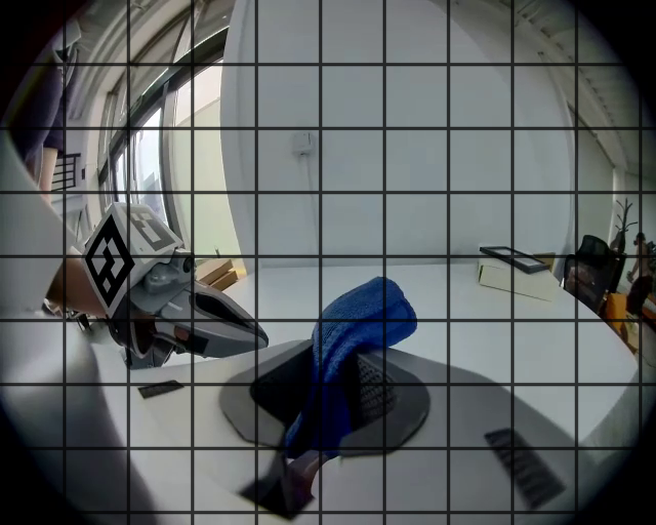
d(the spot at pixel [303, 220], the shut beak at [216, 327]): 21.7 inches.
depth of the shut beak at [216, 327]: 4.5 inches.
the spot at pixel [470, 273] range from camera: 15.9 inches.
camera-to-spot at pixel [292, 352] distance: 3.2 inches.
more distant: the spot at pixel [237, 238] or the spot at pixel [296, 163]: The spot at pixel [237, 238].
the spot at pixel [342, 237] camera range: 24.3 inches.
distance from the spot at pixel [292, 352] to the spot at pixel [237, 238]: 28.8 inches.
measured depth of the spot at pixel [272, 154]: 21.0 inches.
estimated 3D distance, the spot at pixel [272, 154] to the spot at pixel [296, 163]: 4.6 inches.
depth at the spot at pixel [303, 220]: 24.2 inches.
